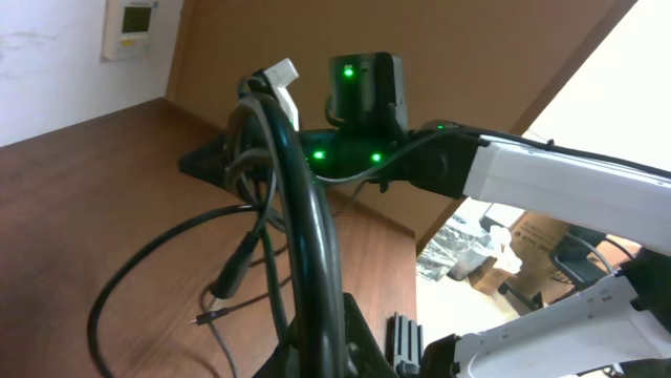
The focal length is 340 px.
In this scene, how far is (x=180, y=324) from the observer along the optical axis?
469 mm

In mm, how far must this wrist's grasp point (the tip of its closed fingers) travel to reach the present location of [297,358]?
35

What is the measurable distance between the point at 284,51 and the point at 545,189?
2.344ft

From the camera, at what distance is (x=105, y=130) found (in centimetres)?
72.2

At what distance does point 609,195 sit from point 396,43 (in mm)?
614

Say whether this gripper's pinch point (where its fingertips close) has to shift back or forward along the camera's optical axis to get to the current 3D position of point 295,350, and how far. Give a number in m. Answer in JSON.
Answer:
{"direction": "back", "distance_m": 0.032}

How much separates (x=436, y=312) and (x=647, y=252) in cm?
185.0

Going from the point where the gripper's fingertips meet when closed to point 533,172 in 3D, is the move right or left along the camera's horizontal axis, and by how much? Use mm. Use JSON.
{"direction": "right", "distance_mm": 172}

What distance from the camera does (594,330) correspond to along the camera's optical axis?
12.43 inches

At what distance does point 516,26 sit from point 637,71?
1.280 metres

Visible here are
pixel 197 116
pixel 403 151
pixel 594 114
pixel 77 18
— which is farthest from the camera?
pixel 594 114

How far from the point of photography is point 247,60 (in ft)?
2.844

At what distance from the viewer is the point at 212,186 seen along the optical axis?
73.3 cm

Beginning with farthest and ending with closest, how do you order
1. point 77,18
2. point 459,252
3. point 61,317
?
point 459,252
point 77,18
point 61,317

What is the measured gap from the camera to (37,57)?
21.68 inches

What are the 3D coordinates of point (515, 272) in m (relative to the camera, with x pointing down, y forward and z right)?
(0.572, 2.340, 1.238)

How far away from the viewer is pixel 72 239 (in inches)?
19.56

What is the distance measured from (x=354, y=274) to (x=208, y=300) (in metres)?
0.308

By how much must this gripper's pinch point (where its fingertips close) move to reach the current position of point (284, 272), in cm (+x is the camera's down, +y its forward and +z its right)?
(12.0, 53.8, -9.5)

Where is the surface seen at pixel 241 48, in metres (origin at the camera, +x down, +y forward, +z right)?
(-0.356, 0.858, -0.239)

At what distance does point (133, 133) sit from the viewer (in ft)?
2.492

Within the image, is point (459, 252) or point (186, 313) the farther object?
point (459, 252)

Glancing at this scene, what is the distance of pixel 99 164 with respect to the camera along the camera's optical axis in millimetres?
640

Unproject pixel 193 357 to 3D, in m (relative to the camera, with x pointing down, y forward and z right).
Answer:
(0.219, 0.442, -0.187)

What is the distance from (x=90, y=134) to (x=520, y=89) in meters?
0.935

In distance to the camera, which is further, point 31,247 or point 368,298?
point 368,298
